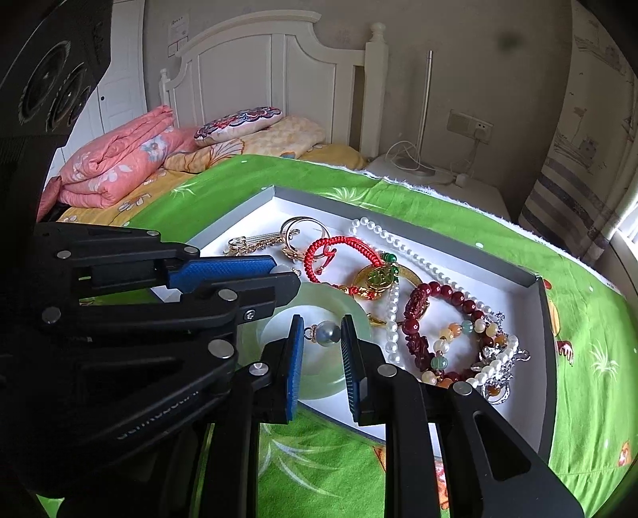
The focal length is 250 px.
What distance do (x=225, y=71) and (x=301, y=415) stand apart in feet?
4.735

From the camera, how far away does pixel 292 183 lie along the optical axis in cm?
32.6

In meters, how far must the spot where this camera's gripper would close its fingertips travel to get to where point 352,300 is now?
0.034

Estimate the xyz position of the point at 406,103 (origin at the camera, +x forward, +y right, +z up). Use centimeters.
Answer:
(75.3, 32.5, 61.2)

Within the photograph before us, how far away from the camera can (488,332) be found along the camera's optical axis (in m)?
0.137

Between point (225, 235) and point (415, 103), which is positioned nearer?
point (225, 235)

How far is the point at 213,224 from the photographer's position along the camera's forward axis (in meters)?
0.198

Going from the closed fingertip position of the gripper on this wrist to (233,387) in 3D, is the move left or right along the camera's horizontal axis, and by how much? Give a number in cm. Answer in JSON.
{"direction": "left", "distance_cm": 2.8}

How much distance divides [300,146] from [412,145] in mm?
418

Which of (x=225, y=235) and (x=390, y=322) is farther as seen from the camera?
(x=225, y=235)

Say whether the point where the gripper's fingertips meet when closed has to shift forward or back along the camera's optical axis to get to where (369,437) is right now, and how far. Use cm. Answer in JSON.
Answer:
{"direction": "back", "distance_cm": 4.2}

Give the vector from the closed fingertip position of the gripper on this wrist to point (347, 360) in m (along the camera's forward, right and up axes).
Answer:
(-0.040, 0.009, -0.001)

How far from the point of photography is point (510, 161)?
674 millimetres

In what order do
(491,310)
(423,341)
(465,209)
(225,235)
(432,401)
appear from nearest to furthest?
(432,401) → (423,341) → (491,310) → (225,235) → (465,209)

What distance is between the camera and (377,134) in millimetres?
858

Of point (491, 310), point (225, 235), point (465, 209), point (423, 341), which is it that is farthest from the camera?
point (465, 209)

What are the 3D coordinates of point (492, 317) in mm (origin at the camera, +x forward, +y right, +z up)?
(157, 135, -43)

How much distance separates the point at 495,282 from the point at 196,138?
1041 millimetres

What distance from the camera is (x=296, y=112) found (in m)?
0.947

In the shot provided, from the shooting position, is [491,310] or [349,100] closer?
[491,310]

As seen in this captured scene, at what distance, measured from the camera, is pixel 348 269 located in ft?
0.662

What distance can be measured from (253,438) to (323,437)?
7.8 cm

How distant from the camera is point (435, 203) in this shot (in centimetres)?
29.1

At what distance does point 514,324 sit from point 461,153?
0.863m

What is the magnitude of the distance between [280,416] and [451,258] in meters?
0.193

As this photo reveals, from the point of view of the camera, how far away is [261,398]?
68mm

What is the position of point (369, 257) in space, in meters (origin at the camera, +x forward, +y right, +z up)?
(0.185, 0.037, 0.004)
